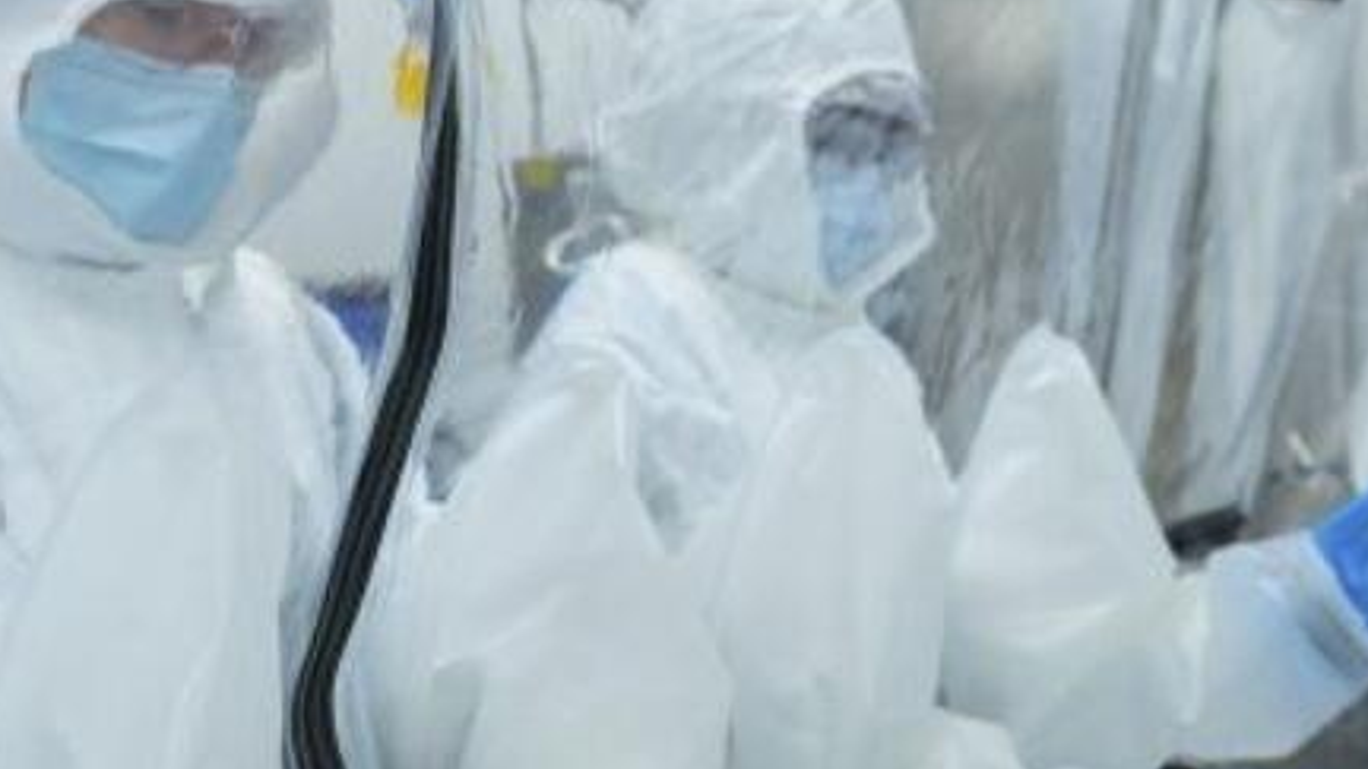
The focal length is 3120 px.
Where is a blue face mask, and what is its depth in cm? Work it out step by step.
Position in the image: (137, 134)
Endpoints: (20, 87), (229, 172)
Apparent span = sqrt((229 - 20)^2 + (172 - 87)^2) = 226 px
True span: about 12.4 cm
Distance = focal length * true span / apparent span = 3120 * 12.4 / 226 = 171.2 cm
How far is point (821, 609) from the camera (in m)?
2.379
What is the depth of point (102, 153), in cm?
169.7
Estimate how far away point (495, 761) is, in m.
1.905
